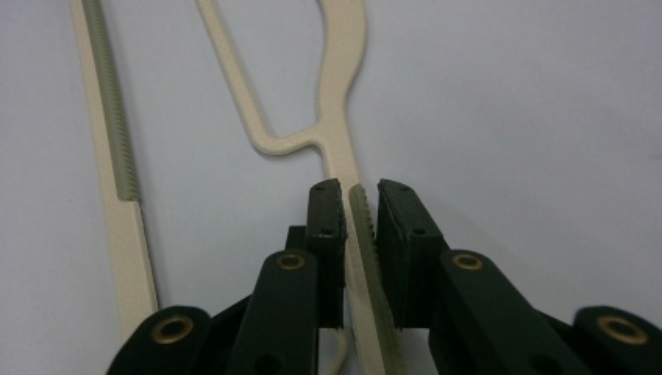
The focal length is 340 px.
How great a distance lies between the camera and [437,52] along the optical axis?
0.142m

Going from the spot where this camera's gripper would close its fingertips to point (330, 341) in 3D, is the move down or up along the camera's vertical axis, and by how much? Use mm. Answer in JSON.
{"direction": "down", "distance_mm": 31}

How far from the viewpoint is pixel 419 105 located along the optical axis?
0.132m

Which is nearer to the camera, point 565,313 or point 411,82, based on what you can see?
point 565,313

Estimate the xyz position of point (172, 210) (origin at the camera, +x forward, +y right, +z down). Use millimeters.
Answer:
(106, -50, 7)

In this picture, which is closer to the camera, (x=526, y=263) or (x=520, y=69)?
(x=526, y=263)

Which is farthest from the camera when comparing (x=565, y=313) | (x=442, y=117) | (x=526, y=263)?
(x=442, y=117)

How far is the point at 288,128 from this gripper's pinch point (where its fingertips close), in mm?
35

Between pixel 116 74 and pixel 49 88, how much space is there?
3.0 centimetres

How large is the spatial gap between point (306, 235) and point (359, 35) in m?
0.098

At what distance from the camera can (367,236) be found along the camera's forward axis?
9.3 centimetres

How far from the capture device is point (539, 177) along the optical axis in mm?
118

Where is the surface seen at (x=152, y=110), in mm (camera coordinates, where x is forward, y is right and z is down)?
(133, -70, -30)

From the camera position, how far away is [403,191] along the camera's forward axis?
0.088m

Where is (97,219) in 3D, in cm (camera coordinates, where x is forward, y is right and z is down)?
(9.7, -6.7, 0.9)

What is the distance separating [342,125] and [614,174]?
97 mm

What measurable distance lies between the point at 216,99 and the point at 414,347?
0.112 m

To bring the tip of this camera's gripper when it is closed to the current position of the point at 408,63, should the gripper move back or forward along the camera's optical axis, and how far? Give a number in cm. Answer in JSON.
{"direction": "forward", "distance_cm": 2.8}

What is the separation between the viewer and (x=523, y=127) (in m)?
0.127

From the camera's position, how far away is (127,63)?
14.4 centimetres

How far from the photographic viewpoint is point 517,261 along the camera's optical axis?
10.7 centimetres

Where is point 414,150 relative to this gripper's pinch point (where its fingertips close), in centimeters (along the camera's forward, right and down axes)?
(1.2, 2.2, -2.0)

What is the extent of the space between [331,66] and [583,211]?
0.101 metres

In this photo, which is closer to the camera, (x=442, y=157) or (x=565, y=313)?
(x=565, y=313)

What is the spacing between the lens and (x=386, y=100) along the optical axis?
13.3 cm

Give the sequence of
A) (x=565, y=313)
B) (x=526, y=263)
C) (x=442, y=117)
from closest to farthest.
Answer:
(x=565, y=313), (x=526, y=263), (x=442, y=117)

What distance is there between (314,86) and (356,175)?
0.159 ft
